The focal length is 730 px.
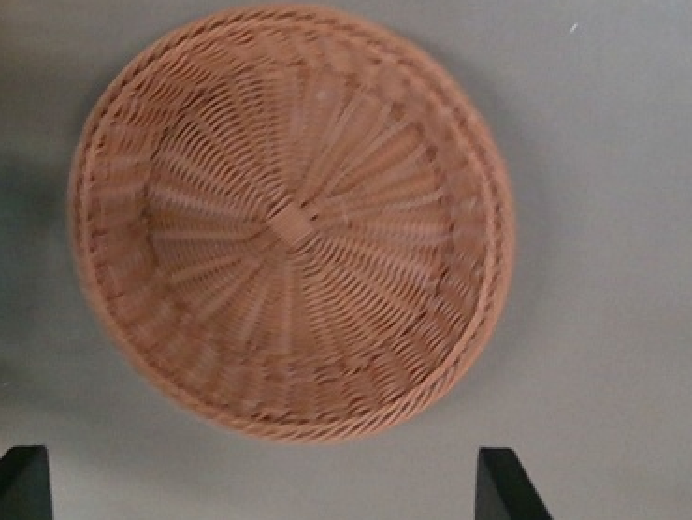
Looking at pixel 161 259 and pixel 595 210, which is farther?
pixel 161 259

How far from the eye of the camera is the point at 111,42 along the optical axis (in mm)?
497

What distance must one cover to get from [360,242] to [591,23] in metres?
0.203

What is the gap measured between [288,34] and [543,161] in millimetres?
186

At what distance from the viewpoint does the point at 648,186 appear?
47.7cm

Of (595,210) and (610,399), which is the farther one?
(610,399)

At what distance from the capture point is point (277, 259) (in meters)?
0.512

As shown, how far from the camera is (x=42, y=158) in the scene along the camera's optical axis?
0.532 metres

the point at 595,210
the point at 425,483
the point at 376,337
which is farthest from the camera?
the point at 425,483

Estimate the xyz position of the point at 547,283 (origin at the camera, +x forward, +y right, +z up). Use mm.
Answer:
(507, 138, -15)

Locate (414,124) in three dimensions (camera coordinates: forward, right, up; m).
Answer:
(0.467, 0.044, 0.088)

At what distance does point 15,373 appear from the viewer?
0.594 meters

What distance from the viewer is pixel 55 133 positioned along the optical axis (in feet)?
1.718

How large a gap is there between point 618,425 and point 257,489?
28.3 centimetres

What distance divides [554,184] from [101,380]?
1.248 feet

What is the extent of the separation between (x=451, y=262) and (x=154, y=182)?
0.215 m

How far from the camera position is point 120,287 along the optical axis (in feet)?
1.671

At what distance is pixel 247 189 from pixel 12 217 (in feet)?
0.648

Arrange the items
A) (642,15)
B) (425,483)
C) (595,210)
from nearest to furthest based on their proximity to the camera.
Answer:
(642,15)
(595,210)
(425,483)

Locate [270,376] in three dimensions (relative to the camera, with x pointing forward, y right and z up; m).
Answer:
(0.532, -0.056, -0.084)

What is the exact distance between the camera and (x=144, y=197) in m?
0.513

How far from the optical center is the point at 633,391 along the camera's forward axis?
1.713 ft

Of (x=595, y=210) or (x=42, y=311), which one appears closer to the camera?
(x=595, y=210)
